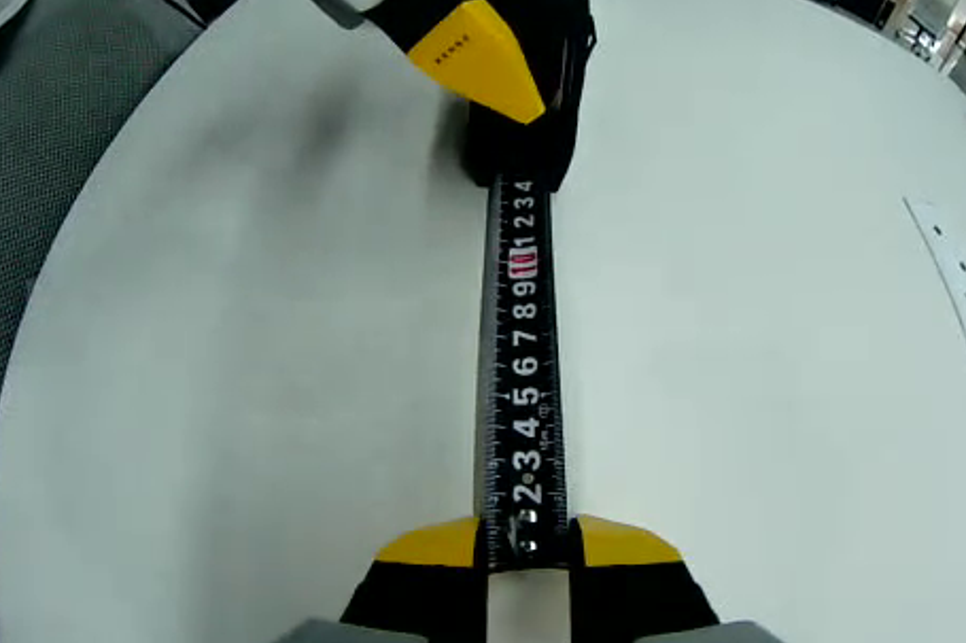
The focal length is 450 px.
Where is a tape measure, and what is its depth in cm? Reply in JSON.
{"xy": [521, 383], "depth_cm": 13.1}
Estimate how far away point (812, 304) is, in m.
0.179
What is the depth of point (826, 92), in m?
0.293
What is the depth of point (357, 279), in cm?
16.3
